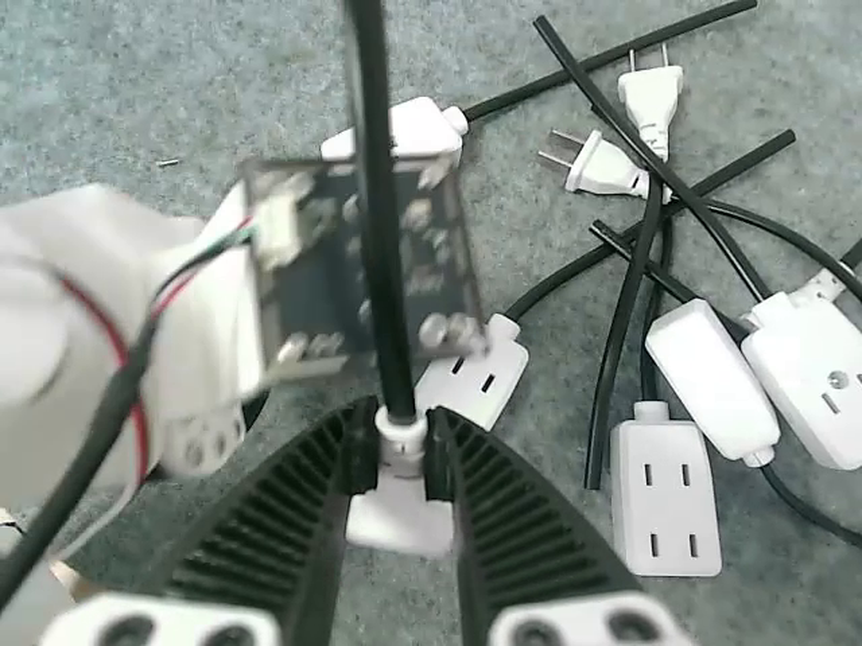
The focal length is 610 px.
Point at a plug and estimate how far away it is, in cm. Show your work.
Location: (648, 90)
Endpoints: (618, 93), (677, 105)
Size in the image = √((677 - 618)² + (105 - 93)²) = 60 px
Physical size ≈ 2.3 cm
Depth = focal length × physical size / size in the image = 610 × 2.3 / 60 = 23.4 cm
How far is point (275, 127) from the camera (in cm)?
25.7
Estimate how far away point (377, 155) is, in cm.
8.7
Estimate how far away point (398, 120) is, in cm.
23.1
